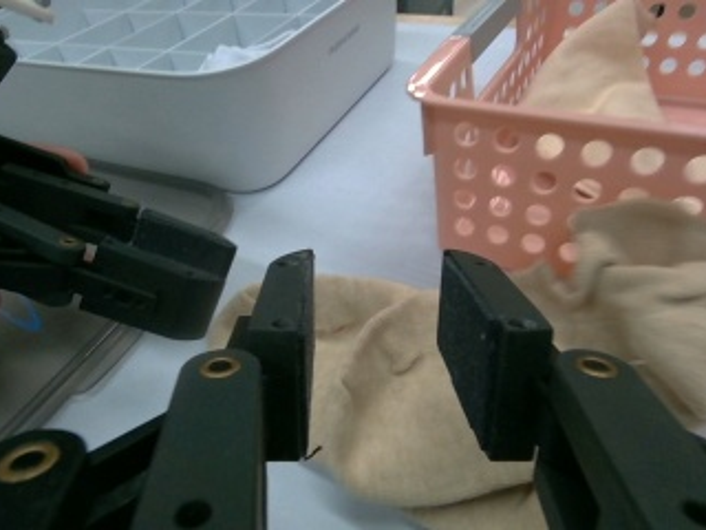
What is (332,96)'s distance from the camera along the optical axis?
1.042 ft

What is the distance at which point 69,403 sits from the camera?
0.194 m

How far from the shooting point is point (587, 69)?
0.279 meters

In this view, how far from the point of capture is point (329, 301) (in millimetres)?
195

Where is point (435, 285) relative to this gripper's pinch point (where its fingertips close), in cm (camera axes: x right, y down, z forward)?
(3.2, 0.3, 10.8)

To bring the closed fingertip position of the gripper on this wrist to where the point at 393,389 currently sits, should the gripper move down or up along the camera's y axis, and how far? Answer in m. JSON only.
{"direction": "down", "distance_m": 0.038}

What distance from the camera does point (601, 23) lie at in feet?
0.907

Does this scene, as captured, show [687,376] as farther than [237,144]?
No

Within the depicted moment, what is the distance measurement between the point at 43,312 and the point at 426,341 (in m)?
0.187

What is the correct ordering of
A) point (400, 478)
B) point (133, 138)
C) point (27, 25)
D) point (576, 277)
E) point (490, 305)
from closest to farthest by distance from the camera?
point (490, 305), point (400, 478), point (576, 277), point (133, 138), point (27, 25)

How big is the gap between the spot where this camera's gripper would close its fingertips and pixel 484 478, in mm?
65

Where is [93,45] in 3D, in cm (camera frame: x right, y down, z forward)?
(-22.3, -18.9, 40.4)

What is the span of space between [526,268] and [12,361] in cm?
23.2

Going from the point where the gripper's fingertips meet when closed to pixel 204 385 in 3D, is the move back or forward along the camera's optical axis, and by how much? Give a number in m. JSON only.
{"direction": "back", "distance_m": 0.051}

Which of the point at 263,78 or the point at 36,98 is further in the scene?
the point at 36,98

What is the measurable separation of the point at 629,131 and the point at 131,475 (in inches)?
6.26

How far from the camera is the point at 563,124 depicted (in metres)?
0.158

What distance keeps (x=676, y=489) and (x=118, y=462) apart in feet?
0.209

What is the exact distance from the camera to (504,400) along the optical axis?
7.5cm

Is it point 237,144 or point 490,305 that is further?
point 237,144

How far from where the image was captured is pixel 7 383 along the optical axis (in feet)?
0.660

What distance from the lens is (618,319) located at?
0.546ft

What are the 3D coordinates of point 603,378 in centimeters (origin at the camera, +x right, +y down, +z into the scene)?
(3.4, 1.6, 6.6)

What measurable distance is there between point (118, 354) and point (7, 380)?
1.88 inches

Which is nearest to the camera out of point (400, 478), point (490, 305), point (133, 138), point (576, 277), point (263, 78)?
point (490, 305)

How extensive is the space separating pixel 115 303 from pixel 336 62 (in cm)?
22.6

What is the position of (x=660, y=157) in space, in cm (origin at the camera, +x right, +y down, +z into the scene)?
(9.5, -3.3, 15.0)
